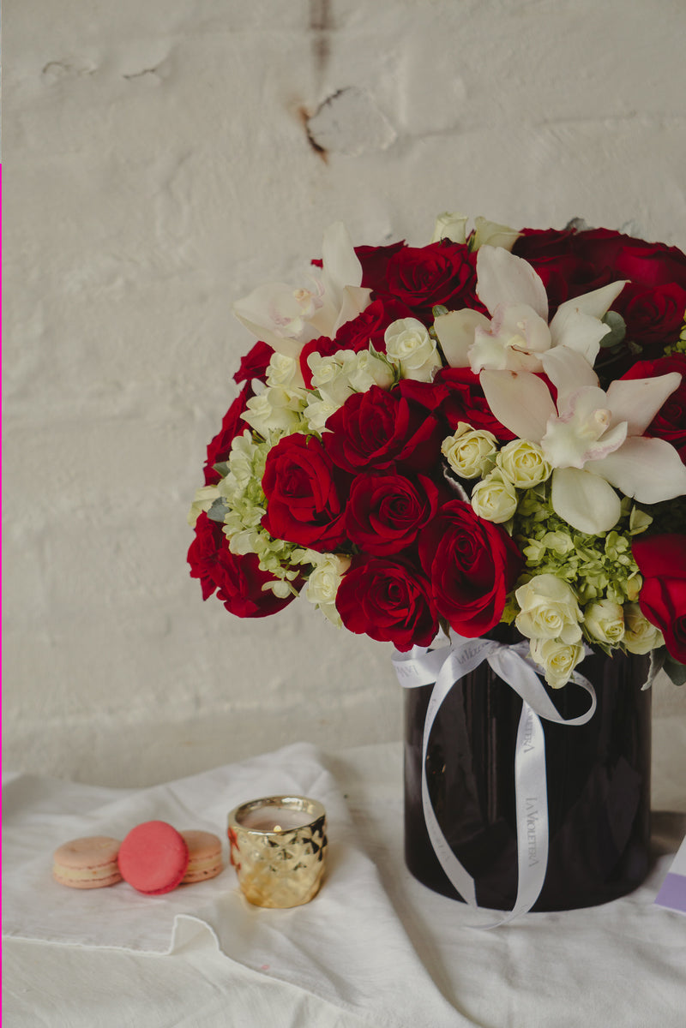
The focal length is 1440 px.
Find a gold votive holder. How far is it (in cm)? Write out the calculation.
Location: (279, 849)
Edge pixels: (277, 796), (279, 906)
Span in pixels = sqrt((279 - 277)^2 + (906 - 796)^2) = 110 px
Physical span: about 6.6 cm
Distance from the camera = focal length * physical span / span in pixels = 1440 * 6.6 / 110 = 86.4 cm
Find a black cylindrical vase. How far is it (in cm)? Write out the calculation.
Location: (573, 785)
Edge pixels: (406, 803), (649, 770)
Span in pixels = sqrt((649 - 406)^2 + (803 - 770)^2) = 245 px
Physical span: about 14.1 cm
Distance from the camera = focal length * physical span / span in pixels = 1440 * 14.1 / 245 = 82.9 cm
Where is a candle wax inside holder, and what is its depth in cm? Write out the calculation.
Location: (274, 819)
Edge pixels: (240, 819), (310, 818)
Span in pixels = sqrt((310 - 240)^2 + (819 - 818)^2) = 70 px
Physical span: about 4.4 cm
Distance from the camera = focal length * physical span / span in pixels = 1440 * 4.4 / 70 = 90.5 cm
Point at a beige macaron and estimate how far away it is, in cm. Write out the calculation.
Location: (87, 863)
Edge pixels: (52, 868), (117, 858)
Span in pixels = sqrt((117 - 52)^2 + (868 - 858)^2) = 66 px
Physical span: about 4.1 cm
Distance from the camera = focal length * physical span / span in pixels = 1440 * 4.1 / 66 = 89.5 cm
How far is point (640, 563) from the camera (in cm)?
72.5
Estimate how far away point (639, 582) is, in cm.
73.5
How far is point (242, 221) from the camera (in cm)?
112.2
